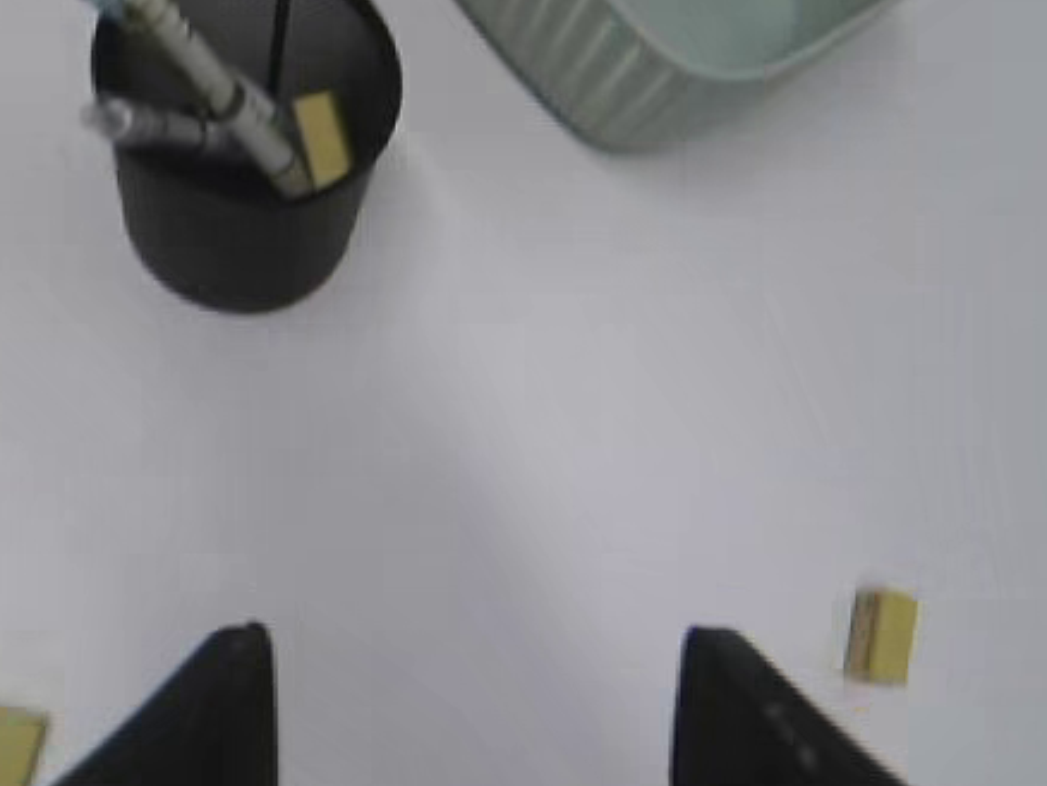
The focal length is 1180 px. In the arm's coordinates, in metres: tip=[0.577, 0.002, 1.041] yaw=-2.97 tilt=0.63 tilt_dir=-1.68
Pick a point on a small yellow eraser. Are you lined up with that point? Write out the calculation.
Small yellow eraser: at (882, 641)
Going straight down, the gripper lands at: (285, 685)
Offset right in the image ≈ 0.206 m
Offset up in the image ≈ 0.018 m
Image right, in the arm's axes = (cos(yaw), sin(yaw)) = (cos(-2.97), sin(-2.97)) = (-0.985, -0.171)
Image up, in the arm's axes = (-sin(yaw), cos(yaw)) = (0.171, -0.985)
Move = offset right * image right + offset up * image up = 0.206 * (-0.985, -0.171) + 0.018 * (0.171, -0.985) = (-0.200, -0.053) m
New position = tip + move = (0.577, 0.002) + (-0.200, -0.053) = (0.377, -0.051) m
Distance to move = sqrt((-0.200)^2 + (-0.053)^2) = 0.207 m
Lined up (within 0.02 m)? 0.207 >= 0.02, so no
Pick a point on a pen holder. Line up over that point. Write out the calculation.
Pen holder: at (233, 245)
Going straight down, the gripper lands at: (285, 685)
Offset right in the image ≈ -0.025 m
Offset up in the image ≈ 0.125 m
Image right, in the arm's axes = (cos(yaw), sin(yaw)) = (cos(-2.97), sin(-2.97)) = (-0.985, -0.171)
Image up, in the arm's axes = (-sin(yaw), cos(yaw)) = (0.171, -0.985)
Move = offset right * image right + offset up * image up = -0.025 * (-0.985, -0.171) + 0.125 * (0.171, -0.985) = (0.046, -0.119) m
New position = tip + move = (0.577, 0.002) + (0.046, -0.119) = (0.623, -0.117) m
Distance to move = sqrt(0.046^2 + (-0.119)^2) = 0.128 m
Lined up to begin with (within 0.02 m)? 0.128 >= 0.02, so no
